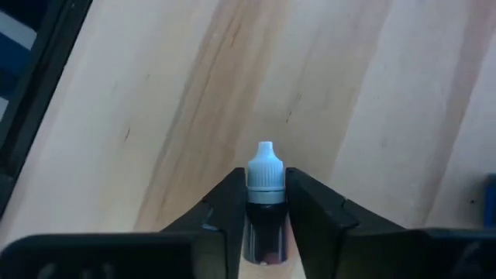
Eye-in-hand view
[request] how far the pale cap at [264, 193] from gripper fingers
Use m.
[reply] 0.018 m
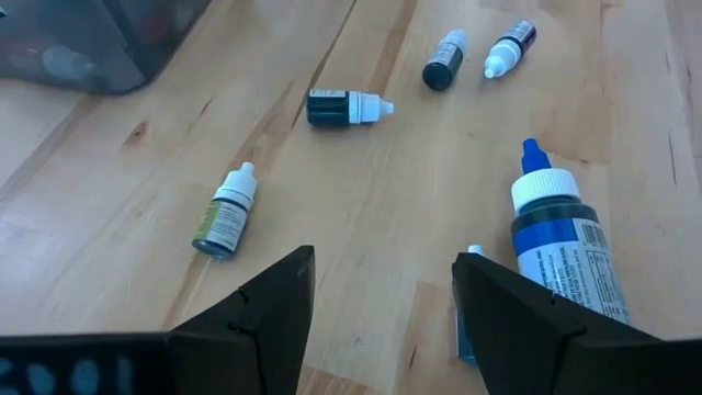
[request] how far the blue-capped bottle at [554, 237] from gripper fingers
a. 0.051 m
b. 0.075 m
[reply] b.
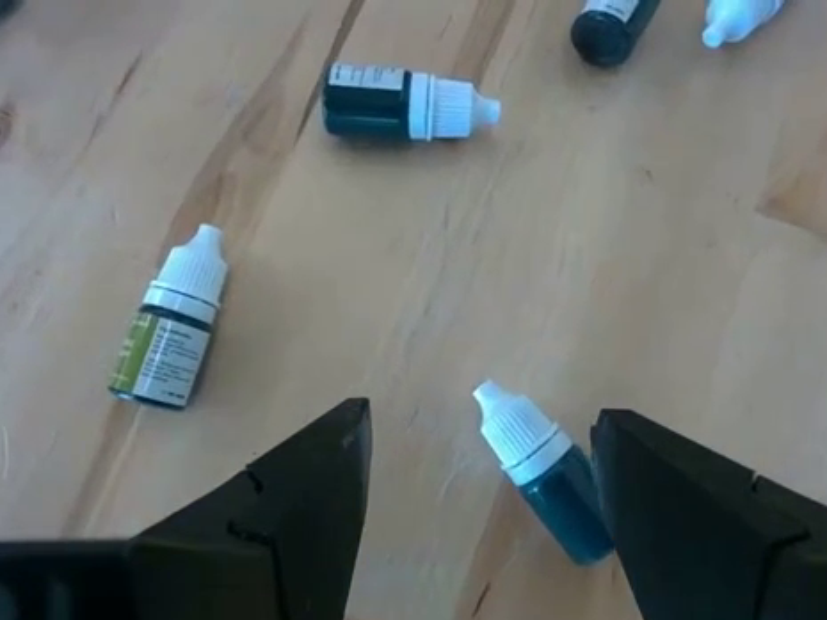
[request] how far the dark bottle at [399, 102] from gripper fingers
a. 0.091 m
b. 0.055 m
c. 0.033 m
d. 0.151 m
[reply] a.
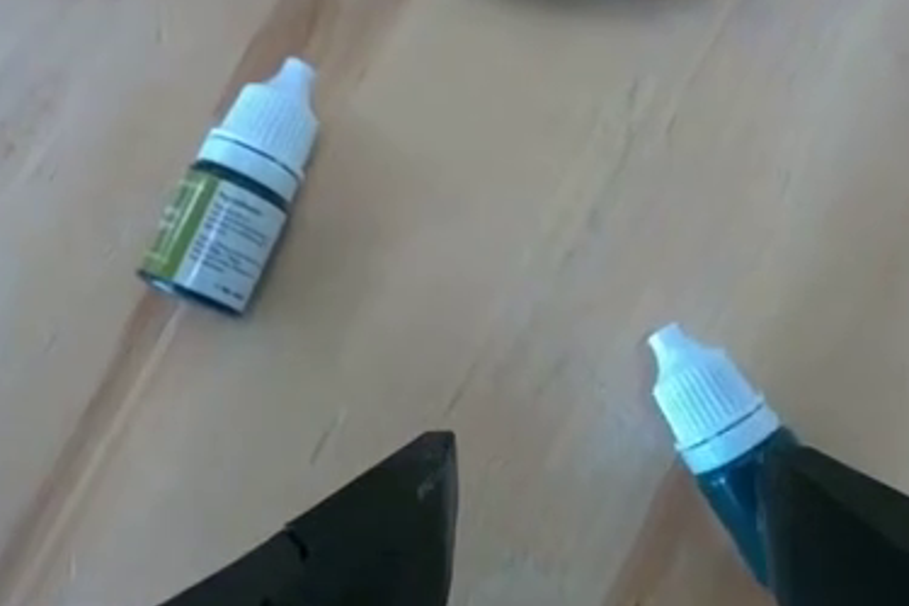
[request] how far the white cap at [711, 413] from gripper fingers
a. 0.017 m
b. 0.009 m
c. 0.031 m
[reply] c.
